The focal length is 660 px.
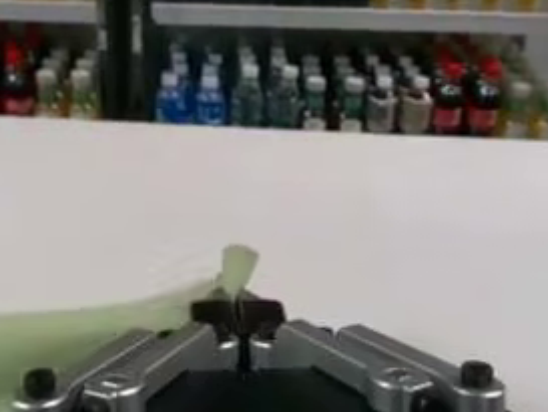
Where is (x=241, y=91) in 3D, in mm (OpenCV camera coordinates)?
(-69, -236, 1340)

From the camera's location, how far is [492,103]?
55.00 inches

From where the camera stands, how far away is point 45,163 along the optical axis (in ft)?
1.72

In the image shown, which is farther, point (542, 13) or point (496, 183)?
point (542, 13)

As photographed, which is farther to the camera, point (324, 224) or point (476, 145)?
point (476, 145)

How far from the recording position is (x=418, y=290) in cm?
43.2

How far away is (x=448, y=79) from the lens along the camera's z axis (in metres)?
1.38

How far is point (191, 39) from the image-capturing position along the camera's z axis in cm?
148.8

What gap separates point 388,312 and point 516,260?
0.12 metres

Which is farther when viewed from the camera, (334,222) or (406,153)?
(406,153)

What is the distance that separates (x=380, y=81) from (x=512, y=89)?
275 mm

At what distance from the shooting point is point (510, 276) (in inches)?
17.86

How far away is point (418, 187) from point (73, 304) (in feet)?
0.96

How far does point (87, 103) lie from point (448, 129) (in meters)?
0.77

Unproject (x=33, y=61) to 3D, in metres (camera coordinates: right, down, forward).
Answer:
(-0.509, -0.304, 1.331)

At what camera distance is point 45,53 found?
4.597 feet

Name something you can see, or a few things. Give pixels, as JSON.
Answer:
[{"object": "cloth", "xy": [233, 272]}]

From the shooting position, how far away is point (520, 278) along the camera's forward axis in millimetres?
452
